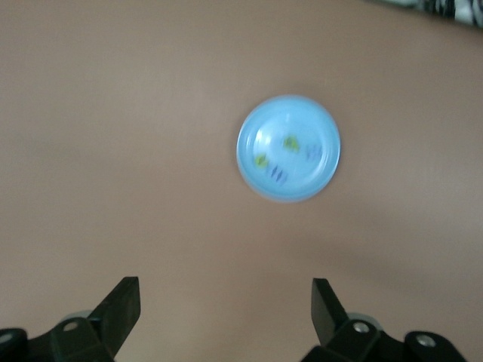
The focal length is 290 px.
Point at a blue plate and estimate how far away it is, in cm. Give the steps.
Pixel: (289, 139)
Edges: (288, 95), (288, 201)
Apparent size = 201 - 95 = 106 px
Real size ~ 20.8 cm
Depth = focal length * real size / apparent size = 290 * 20.8 / 106 = 56.9 cm
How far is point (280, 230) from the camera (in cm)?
61.5
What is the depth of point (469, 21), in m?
0.527
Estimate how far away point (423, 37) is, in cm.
54.7
